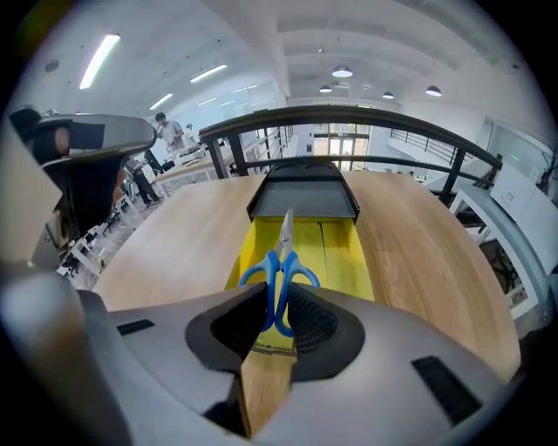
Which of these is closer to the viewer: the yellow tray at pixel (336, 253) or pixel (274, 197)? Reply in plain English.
Of the yellow tray at pixel (336, 253) and pixel (274, 197), the shallower in depth is the yellow tray at pixel (336, 253).

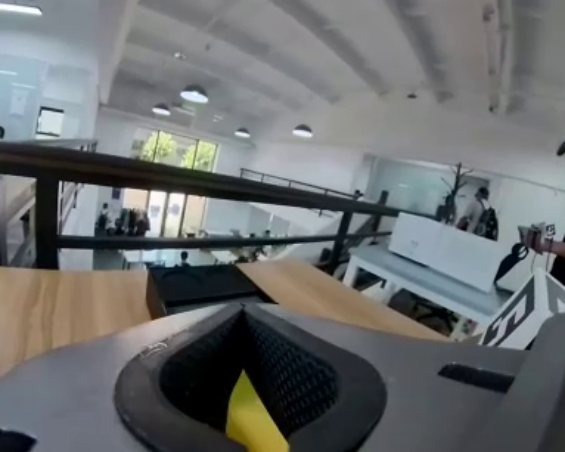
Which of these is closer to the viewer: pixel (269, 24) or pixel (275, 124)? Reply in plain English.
Of pixel (269, 24) and pixel (275, 124), the shallower in depth is pixel (269, 24).

